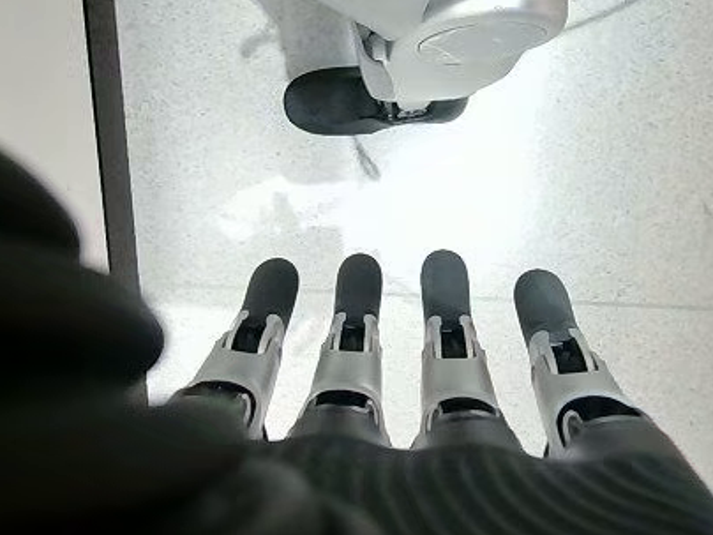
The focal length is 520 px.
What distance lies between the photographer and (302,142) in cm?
57.0

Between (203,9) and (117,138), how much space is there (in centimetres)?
16.0

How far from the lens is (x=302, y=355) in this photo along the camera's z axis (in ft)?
2.080

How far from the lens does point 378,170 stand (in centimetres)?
57.6

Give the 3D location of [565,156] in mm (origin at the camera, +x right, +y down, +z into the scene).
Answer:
(225, -120, 565)

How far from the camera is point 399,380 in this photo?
0.637 meters

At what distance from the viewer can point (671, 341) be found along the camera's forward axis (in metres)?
0.597

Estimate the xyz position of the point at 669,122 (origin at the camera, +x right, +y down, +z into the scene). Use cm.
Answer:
(32.8, -15.2, 55.0)

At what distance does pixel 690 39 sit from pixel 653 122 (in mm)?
85

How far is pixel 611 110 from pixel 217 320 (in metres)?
0.490

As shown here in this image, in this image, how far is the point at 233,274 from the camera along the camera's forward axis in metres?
0.602

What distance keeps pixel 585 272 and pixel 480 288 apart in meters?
0.117

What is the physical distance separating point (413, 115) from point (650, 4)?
0.849ft

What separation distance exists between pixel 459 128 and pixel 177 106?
0.987 ft

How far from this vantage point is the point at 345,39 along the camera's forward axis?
1.786 feet

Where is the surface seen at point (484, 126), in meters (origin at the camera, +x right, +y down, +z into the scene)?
(0.136, -0.151, 0.561)

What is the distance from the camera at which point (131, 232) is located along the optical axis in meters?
0.587

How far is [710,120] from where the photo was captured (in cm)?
54.6
